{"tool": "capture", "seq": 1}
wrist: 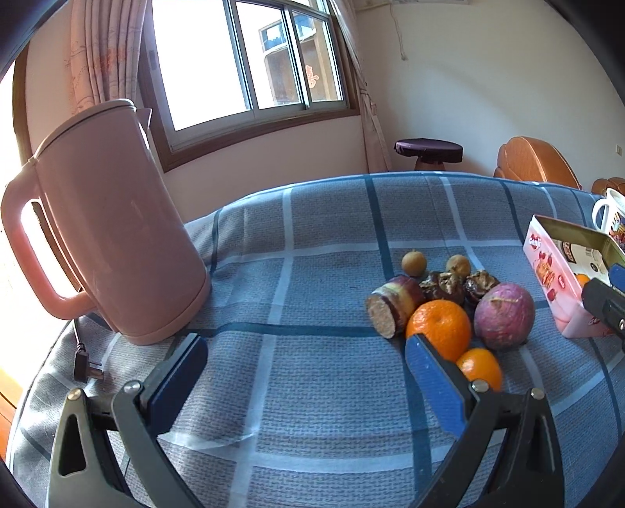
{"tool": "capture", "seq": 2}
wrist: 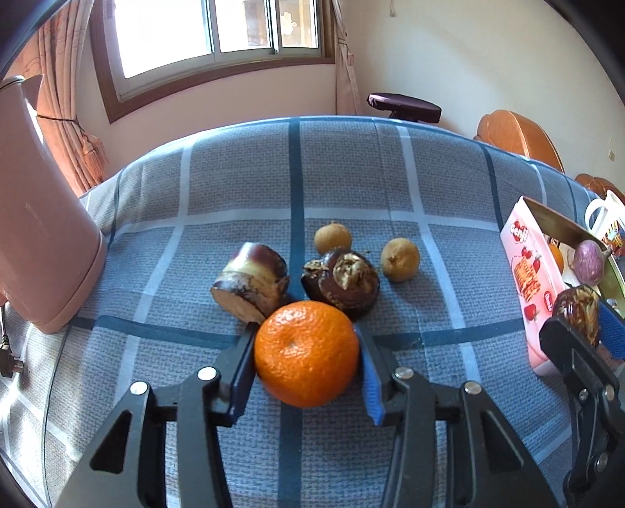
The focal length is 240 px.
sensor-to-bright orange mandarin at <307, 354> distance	8.5 cm
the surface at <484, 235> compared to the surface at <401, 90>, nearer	the surface at <484, 235>
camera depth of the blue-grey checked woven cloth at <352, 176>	19.0 cm
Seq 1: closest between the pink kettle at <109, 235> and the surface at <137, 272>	the pink kettle at <109, 235>
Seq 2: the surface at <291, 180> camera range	19.0 cm
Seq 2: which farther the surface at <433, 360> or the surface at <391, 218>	the surface at <391, 218>
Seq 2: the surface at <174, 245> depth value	17.6 cm
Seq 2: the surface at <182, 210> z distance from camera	19.2 cm
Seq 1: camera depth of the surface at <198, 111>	88.4 cm
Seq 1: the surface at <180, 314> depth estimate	21.2 cm
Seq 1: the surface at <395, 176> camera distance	27.9 cm
